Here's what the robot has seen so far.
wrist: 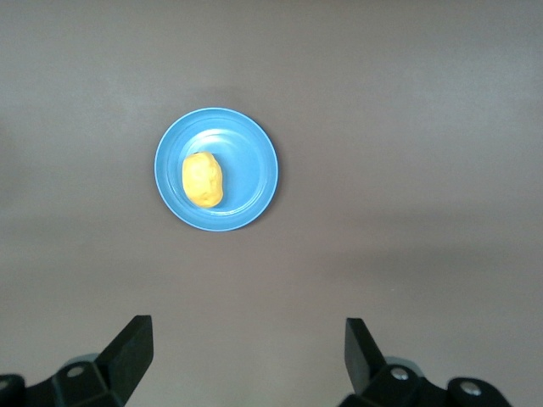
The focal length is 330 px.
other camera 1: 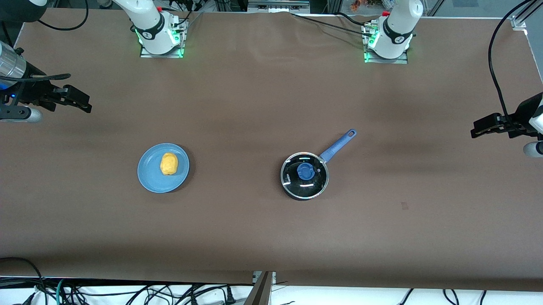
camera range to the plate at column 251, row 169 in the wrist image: 54cm
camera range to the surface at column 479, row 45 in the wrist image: 51cm
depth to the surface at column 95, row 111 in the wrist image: 54cm
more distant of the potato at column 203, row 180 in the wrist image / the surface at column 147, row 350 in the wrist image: the potato at column 203, row 180 in the wrist image
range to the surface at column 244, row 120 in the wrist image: 52cm
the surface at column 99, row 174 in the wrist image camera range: 56cm
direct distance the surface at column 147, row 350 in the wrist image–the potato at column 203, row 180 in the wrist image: 38cm
